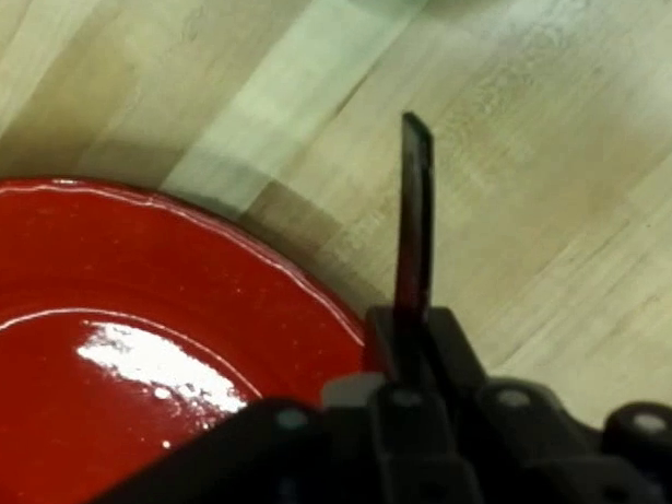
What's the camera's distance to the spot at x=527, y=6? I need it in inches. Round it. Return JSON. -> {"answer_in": 9}
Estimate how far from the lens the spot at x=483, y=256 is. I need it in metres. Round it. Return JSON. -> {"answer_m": 0.25}
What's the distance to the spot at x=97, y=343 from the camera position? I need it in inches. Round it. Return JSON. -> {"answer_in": 11}
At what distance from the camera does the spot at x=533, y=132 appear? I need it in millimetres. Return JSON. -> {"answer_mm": 243}
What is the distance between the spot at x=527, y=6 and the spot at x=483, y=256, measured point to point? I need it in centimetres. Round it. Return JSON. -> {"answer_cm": 7}
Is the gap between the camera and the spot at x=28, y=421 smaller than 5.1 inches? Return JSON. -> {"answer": false}
